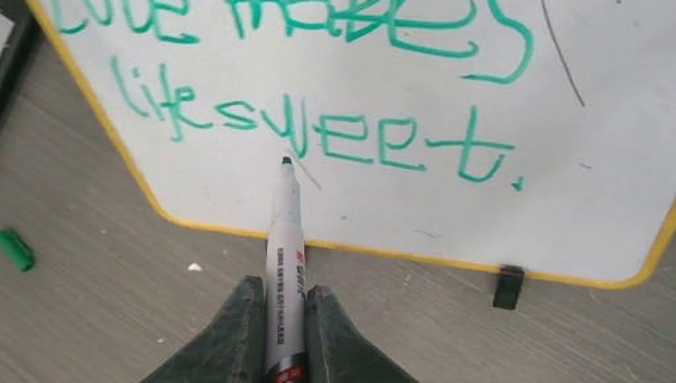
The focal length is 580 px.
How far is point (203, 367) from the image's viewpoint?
0.087 metres

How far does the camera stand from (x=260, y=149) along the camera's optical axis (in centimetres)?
32.2

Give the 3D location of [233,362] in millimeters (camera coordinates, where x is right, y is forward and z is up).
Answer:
(-17, 90, -27)

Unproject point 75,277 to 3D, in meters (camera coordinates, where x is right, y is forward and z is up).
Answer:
(-0.209, 0.440, -0.068)

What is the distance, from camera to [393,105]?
0.269 meters

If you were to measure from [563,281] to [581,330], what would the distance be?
4.4cm

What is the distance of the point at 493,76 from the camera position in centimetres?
24.0

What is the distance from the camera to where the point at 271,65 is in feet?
0.897

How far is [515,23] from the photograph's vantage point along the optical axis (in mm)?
220

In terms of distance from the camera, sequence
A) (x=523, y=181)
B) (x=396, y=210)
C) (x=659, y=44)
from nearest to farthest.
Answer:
(x=659, y=44), (x=523, y=181), (x=396, y=210)

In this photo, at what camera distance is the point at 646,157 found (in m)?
0.246

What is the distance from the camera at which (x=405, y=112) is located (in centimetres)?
27.0

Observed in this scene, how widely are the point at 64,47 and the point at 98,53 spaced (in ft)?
0.062

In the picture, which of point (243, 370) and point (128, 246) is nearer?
point (243, 370)

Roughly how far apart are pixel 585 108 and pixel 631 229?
7.5 cm

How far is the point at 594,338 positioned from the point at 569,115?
0.168 meters

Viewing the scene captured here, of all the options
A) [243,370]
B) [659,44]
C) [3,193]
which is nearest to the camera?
[243,370]

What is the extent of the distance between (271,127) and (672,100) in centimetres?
18.0

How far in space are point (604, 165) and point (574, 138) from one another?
0.064ft

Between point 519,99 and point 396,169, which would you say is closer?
point 519,99

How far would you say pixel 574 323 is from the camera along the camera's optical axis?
349mm

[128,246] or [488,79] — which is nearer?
[488,79]

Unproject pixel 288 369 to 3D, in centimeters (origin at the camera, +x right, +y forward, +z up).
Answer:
(-1.0, 11.0, -3.5)
